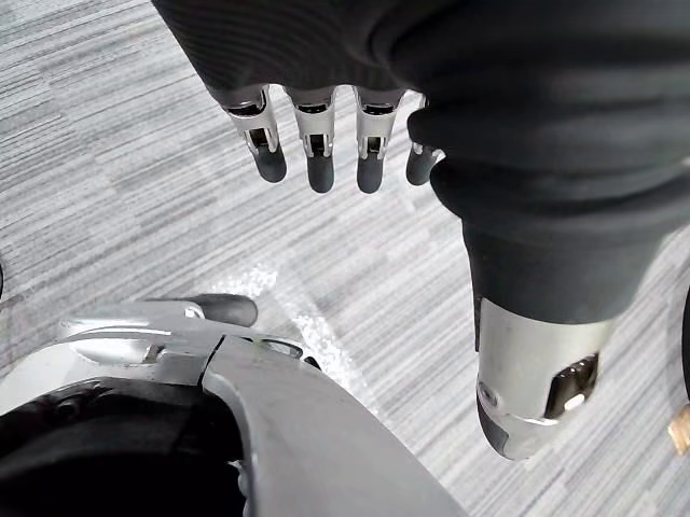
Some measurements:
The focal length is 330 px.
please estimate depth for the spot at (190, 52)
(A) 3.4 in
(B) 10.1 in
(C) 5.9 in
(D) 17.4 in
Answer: (A) 3.4 in
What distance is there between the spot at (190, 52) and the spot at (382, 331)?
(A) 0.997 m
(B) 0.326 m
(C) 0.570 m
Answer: (C) 0.570 m
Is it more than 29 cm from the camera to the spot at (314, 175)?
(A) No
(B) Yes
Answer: (A) No
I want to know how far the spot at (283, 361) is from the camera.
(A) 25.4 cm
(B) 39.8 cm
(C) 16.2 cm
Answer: (C) 16.2 cm
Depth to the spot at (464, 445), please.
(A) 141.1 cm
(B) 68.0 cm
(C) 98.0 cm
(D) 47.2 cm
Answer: (B) 68.0 cm
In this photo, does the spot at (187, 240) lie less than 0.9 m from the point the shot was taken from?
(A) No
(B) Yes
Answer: (B) Yes
